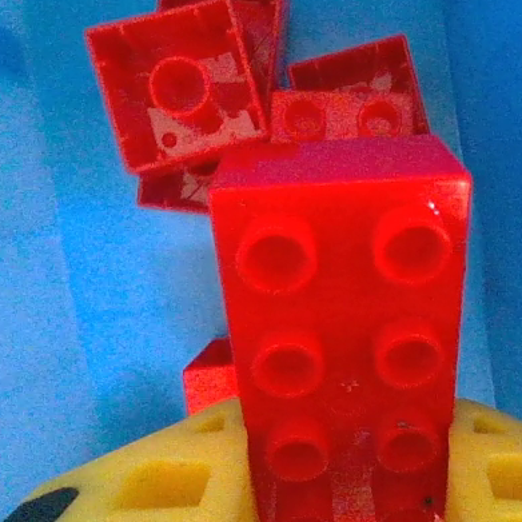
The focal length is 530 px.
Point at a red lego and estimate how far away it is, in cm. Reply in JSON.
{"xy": [339, 235], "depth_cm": 6.4}
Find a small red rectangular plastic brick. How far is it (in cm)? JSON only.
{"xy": [208, 375], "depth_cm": 12.9}
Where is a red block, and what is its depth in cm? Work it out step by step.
Pixel: (174, 68)
Opposite edges: (156, 13), (200, 162)
Apparent span = √((200 − 156)² + (162 − 13)²) = 155 px
Real span ≈ 3.2 cm
Depth = focal length × real span ÷ apparent span = 530 × 3.2 ÷ 155 = 10.9 cm
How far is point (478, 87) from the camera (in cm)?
13.8
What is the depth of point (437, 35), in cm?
15.5
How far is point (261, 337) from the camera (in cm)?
7.0
